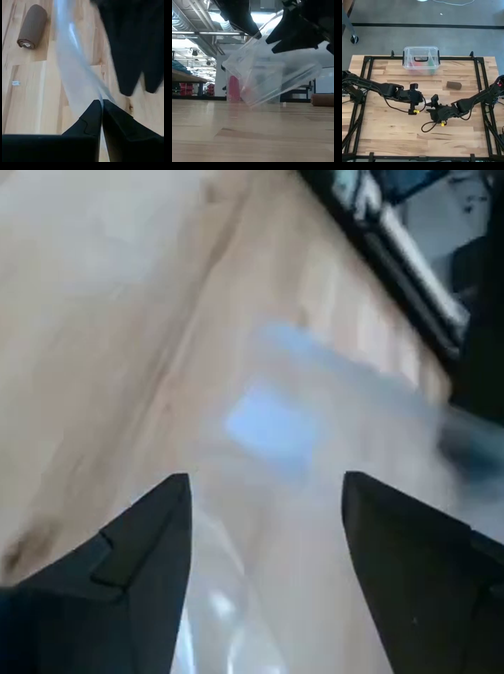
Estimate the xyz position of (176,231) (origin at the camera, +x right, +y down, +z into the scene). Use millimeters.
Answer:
(-52, -130, 310)

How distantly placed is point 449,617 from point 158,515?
48 mm

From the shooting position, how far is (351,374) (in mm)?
448

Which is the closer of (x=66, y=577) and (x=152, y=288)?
(x=66, y=577)

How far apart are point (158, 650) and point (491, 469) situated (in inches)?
3.53

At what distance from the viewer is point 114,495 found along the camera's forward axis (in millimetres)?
222

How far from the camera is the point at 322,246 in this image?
0.474m

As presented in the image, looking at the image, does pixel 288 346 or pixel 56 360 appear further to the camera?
pixel 288 346

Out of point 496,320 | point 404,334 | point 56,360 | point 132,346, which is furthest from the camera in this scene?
point 404,334

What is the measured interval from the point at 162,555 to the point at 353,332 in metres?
0.429

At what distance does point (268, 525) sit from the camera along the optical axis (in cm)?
30.2

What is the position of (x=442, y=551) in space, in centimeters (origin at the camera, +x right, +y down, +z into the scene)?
(2.8, 1.9, 7.1)

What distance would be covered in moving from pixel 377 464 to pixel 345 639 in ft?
0.545

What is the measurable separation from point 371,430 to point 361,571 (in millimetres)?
363

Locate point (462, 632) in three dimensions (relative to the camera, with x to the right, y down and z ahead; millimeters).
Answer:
(29, 29, 66)

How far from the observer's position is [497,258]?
0.120 meters

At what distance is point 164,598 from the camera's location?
0.279 ft

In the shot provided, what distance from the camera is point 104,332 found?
242mm

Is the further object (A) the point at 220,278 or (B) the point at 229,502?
(A) the point at 220,278

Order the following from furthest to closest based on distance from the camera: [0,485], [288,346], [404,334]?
1. [404,334]
2. [288,346]
3. [0,485]

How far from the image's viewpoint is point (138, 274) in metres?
0.273

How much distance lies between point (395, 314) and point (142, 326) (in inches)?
15.89

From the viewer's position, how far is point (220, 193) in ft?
1.186
